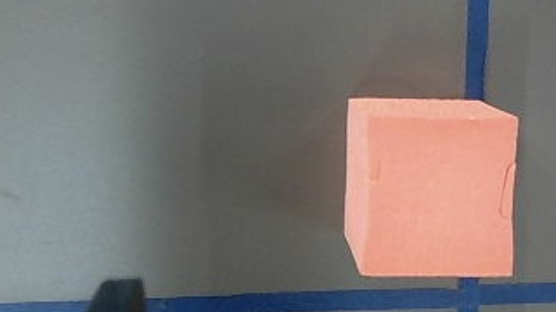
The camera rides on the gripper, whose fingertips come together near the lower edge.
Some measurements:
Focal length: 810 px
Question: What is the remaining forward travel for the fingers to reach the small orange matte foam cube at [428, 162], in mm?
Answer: Ignoring sideways offset, the small orange matte foam cube at [428, 162] is ahead of the fingertips along the tool axis by 149 millimeters.

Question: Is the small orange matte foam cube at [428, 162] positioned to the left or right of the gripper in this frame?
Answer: The side of the gripper that the small orange matte foam cube at [428, 162] is on is the right.

